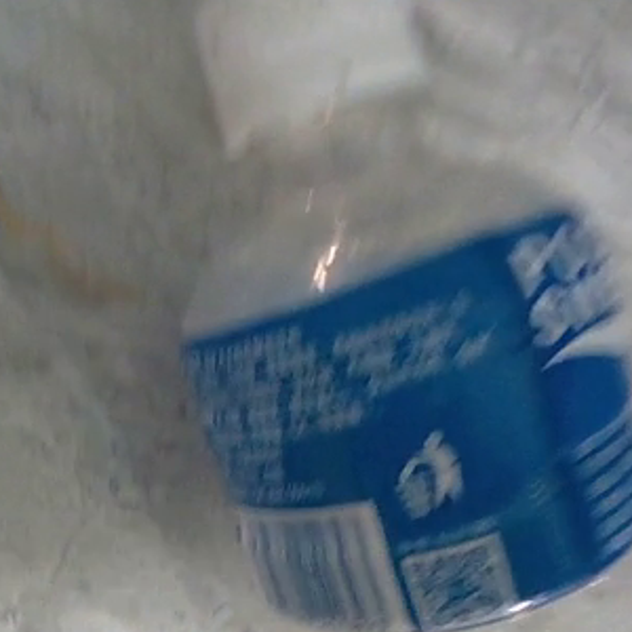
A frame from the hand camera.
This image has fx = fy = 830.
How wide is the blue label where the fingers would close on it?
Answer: 5.4 centimetres
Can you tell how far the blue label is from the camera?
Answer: 9.7 centimetres
